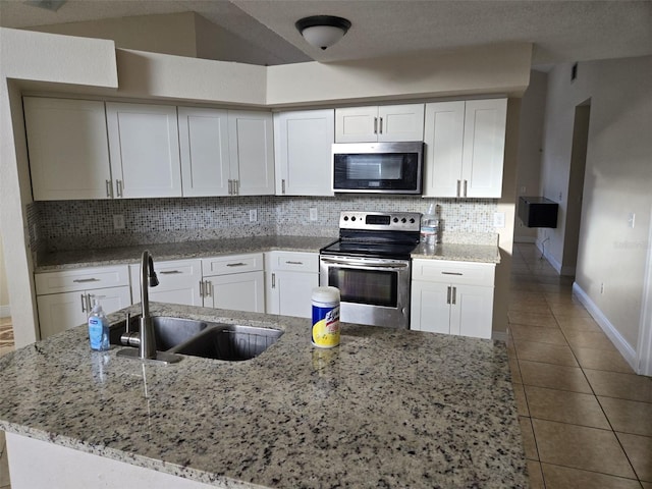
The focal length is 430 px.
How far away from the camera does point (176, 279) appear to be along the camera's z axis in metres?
3.34

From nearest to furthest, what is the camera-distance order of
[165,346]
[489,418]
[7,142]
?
[489,418] → [165,346] → [7,142]

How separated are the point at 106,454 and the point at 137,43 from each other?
362cm

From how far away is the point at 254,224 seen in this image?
13.6ft

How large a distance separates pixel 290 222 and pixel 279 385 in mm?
3042

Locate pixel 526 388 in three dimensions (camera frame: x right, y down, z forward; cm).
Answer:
(140, 101, 304)

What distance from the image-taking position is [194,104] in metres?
3.44

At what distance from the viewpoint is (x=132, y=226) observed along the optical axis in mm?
3730

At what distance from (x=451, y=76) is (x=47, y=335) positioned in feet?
10.9

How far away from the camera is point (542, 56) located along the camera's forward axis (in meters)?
3.10

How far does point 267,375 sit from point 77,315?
2.38m

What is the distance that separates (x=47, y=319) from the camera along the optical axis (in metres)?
2.99

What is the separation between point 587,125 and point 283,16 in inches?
207

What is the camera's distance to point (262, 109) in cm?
370

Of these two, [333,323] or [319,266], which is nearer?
[333,323]

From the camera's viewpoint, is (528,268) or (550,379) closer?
(550,379)

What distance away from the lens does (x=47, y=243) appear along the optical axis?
3.44 metres

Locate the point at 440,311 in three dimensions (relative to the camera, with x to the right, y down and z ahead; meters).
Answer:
(0.84, 0.49, 3.19)

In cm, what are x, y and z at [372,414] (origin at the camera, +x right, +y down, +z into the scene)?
(12, 42, 109)

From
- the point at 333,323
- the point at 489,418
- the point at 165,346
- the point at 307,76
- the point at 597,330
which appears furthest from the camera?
the point at 597,330

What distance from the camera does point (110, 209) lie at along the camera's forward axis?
3.64 meters

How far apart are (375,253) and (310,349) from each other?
187 cm

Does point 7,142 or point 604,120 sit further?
point 604,120
